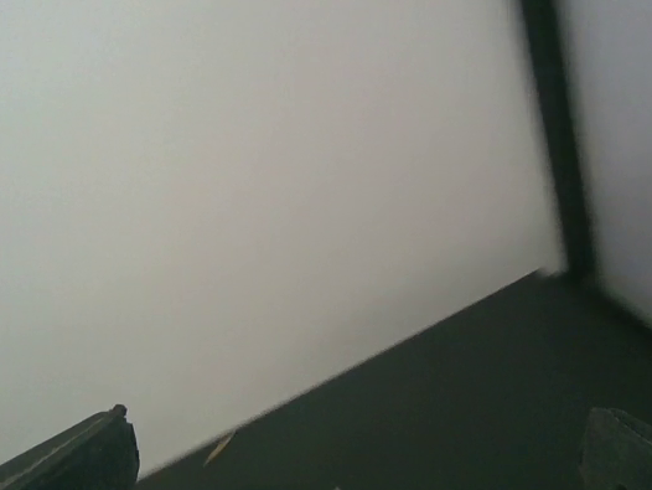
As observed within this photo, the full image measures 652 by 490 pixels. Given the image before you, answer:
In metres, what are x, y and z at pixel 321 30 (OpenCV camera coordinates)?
(-0.003, -0.173, 0.400)

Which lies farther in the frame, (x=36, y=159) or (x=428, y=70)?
(x=428, y=70)

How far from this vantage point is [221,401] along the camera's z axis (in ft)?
1.781

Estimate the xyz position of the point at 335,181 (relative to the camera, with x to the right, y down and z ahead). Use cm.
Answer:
(0.9, -5.9, 46.0)

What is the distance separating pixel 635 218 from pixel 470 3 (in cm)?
23.8

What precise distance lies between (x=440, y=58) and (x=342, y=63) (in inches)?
3.52

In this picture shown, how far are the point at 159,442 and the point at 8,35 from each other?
42.1 cm

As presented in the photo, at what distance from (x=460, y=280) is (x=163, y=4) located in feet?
1.290

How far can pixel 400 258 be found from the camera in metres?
0.516

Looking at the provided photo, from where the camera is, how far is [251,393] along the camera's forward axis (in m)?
0.548

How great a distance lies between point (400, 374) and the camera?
52.3 cm

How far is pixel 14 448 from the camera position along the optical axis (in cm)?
50.7

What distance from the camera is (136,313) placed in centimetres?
47.2

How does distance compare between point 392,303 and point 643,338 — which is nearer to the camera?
point 643,338

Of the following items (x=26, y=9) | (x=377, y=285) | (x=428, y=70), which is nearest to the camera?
(x=26, y=9)

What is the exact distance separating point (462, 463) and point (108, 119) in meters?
0.411

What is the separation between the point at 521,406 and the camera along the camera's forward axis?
1.411 ft

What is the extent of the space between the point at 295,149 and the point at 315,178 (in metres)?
0.033

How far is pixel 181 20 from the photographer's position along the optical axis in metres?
0.375

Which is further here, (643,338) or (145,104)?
(643,338)

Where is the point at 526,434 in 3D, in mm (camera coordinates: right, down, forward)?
(174, 165, 406)

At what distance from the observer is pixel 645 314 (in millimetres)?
477

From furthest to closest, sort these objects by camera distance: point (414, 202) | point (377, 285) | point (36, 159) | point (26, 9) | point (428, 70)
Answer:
point (377, 285), point (414, 202), point (428, 70), point (36, 159), point (26, 9)
